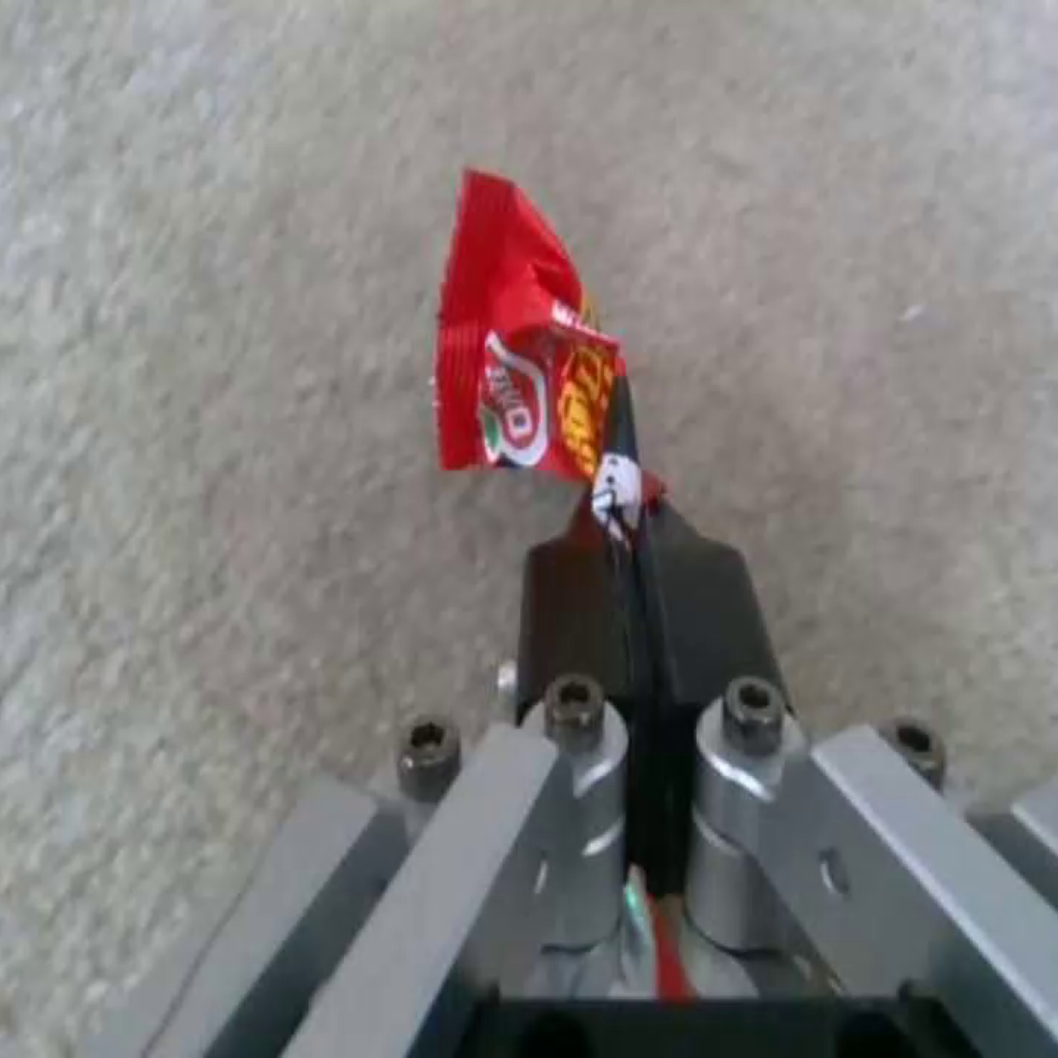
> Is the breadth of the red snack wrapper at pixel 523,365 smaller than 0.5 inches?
No
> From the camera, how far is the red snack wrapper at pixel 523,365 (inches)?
5.0
